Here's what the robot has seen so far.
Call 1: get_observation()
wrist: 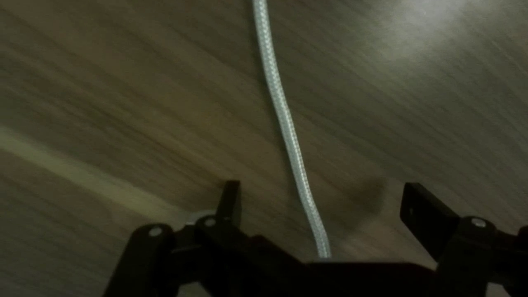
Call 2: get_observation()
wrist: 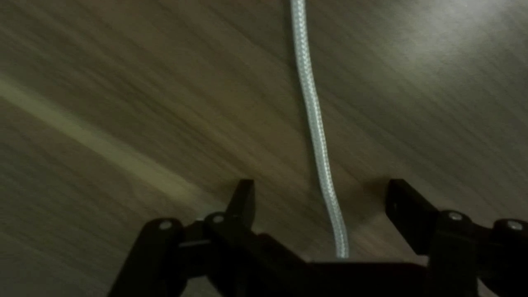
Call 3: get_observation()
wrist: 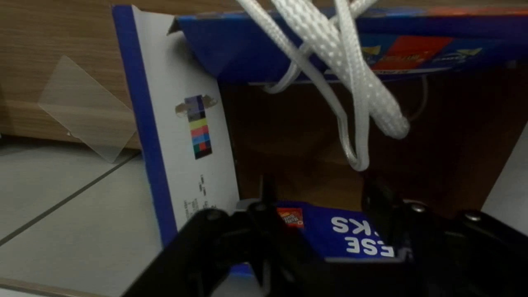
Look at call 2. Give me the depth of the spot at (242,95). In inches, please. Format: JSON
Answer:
{"result_in": 5.8}
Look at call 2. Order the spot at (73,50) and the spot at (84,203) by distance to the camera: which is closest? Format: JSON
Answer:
{"result": "spot at (73,50)"}
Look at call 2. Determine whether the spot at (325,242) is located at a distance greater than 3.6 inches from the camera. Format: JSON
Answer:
{"result": true}
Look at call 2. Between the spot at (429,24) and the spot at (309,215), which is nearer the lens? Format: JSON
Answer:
{"result": "spot at (429,24)"}
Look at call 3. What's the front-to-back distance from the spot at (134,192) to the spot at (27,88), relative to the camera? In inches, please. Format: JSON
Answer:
{"result_in": 2.7}
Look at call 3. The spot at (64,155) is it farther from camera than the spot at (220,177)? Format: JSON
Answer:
{"result": true}
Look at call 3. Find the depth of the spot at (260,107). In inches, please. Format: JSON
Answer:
{"result_in": 15.5}
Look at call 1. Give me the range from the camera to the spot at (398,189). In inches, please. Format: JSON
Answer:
{"result_in": 6.9}
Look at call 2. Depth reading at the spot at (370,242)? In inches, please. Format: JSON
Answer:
{"result_in": 7.0}
